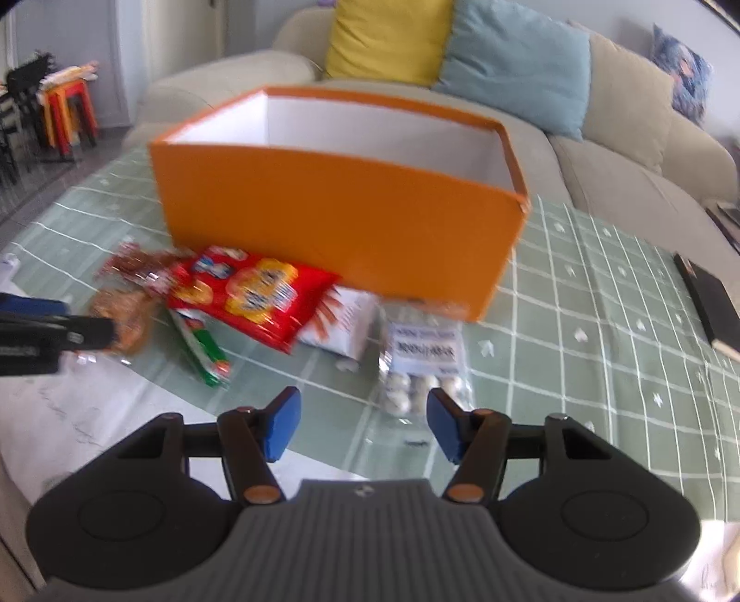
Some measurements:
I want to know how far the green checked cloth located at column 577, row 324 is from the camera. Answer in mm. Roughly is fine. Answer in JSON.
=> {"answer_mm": 286}
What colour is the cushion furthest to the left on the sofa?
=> The cushion furthest to the left is yellow.
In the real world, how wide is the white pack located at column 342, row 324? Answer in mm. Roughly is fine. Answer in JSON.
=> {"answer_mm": 41}
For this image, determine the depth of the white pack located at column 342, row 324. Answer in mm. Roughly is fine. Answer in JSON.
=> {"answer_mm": 253}
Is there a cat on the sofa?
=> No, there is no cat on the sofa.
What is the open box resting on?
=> A table with a checked cloth
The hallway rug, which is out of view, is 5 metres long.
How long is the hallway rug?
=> The hallway rug is 5 metres long.
